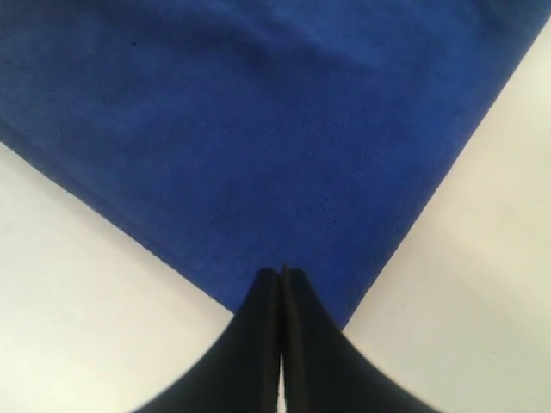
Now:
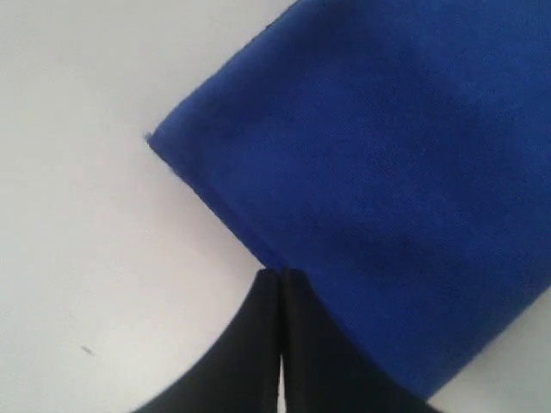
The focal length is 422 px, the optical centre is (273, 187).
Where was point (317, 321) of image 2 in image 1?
on the gripper
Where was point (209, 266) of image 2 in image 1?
out of view
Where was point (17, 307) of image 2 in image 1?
out of view
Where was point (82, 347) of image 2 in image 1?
out of view
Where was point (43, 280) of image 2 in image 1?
out of view
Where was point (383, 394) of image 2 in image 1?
on the gripper
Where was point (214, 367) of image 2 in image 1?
on the gripper
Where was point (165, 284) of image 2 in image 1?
out of view
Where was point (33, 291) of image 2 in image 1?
out of view
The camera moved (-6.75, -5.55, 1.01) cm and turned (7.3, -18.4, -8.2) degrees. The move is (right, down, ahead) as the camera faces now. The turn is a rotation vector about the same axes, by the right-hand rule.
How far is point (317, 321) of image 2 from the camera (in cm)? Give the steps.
In image 1: it moves with the camera, so can't triangulate
Depth by eye ≈ 8.7 cm
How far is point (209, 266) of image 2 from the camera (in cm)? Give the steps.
In image 1: out of view, so can't triangulate
Depth by eye ≈ 20.8 cm
